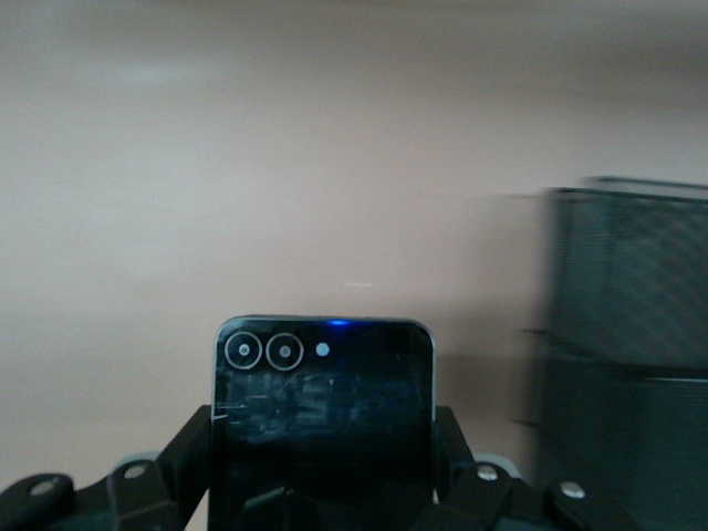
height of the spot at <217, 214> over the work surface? It's 0.0cm up.
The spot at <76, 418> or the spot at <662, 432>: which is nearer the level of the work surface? The spot at <76, 418> is lower.
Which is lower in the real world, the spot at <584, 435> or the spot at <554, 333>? The spot at <554, 333> is lower.
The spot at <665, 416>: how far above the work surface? Its height is 13.0cm.
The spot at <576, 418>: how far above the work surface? Its height is 6.5cm.
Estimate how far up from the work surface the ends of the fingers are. I'd estimate 22.9cm.
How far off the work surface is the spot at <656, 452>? Its height is 12.7cm.
